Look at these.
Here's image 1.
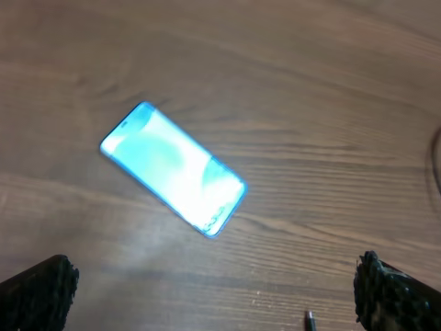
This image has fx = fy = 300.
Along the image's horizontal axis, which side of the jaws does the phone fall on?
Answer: left
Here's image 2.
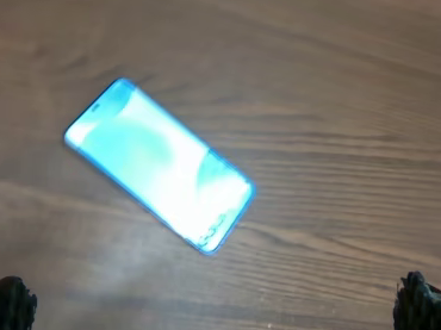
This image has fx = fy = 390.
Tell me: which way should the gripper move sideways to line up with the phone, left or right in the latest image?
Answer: left
